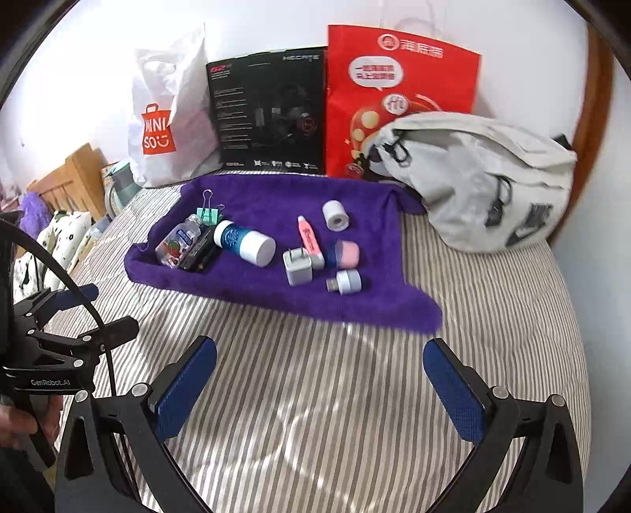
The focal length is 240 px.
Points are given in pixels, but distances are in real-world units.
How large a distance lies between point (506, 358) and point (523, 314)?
0.077 meters

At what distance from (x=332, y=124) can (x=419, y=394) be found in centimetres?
37.7

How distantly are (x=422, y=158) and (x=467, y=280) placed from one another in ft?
0.533

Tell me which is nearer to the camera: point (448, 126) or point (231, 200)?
point (448, 126)

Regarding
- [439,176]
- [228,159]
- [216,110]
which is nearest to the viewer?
[439,176]

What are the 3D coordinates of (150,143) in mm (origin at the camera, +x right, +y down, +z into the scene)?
(-315, -233, 323)

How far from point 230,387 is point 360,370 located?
0.398 ft

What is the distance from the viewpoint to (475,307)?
0.798 ft

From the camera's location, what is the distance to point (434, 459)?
5.71 inches

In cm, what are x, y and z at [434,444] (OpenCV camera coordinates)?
(10.1, 15.5, 15.5)

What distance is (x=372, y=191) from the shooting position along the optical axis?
329mm

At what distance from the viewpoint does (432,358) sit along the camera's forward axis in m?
0.097

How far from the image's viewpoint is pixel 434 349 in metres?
0.097

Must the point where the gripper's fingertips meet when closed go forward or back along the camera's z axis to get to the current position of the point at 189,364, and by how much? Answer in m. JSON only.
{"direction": "back", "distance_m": 0.048}

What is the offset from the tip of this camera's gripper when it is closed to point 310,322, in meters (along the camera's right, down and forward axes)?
(-0.011, 0.017, 0.110)

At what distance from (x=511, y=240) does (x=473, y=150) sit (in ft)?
0.483

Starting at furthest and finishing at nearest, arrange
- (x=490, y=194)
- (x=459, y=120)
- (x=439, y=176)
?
(x=439, y=176)
(x=490, y=194)
(x=459, y=120)

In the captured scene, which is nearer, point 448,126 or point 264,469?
point 264,469

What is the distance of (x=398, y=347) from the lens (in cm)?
21.9

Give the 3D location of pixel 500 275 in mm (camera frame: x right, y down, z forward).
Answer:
(251, 9, 272)

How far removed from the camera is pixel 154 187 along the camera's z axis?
0.435 metres

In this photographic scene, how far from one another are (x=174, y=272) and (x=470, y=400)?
27.9cm

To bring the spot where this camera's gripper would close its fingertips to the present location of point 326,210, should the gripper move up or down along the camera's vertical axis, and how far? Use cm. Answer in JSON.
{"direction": "up", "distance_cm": 11.1}

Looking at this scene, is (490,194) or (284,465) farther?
(490,194)

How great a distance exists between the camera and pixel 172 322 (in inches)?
9.30

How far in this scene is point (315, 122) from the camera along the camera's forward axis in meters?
0.342

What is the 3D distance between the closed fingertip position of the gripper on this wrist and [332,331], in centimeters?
10.8
